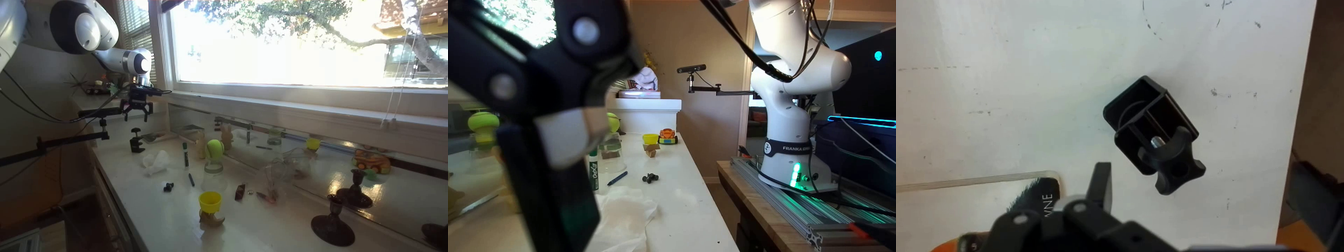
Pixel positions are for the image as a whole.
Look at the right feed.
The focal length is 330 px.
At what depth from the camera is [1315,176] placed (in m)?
0.134

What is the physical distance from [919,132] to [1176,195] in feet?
0.793

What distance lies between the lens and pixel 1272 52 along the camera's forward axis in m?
0.309

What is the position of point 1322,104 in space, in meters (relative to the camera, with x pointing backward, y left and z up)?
(-1.388, -0.877, 0.094)

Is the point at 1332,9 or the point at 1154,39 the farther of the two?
the point at 1332,9

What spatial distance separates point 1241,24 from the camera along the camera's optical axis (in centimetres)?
29.5

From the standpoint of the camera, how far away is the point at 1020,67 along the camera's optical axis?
278 mm

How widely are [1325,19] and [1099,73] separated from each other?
1.338m

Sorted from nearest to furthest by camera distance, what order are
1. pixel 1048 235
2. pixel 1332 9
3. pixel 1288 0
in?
pixel 1048 235
pixel 1288 0
pixel 1332 9

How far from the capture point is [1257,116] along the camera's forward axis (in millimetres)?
329

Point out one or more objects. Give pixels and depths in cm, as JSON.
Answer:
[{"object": "four-lobed knob", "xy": [1175, 164], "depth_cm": 20.2}, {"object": "book", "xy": [952, 227], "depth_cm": 30.7}]

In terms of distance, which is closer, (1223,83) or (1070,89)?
(1070,89)

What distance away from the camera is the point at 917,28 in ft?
0.846

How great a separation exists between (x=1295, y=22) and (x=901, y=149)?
1.196 feet

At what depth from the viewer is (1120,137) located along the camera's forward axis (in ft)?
0.791

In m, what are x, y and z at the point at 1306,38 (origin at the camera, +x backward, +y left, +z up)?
(-0.310, -0.179, 0.084)

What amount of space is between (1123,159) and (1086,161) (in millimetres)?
34

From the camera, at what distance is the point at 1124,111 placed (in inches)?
10.79
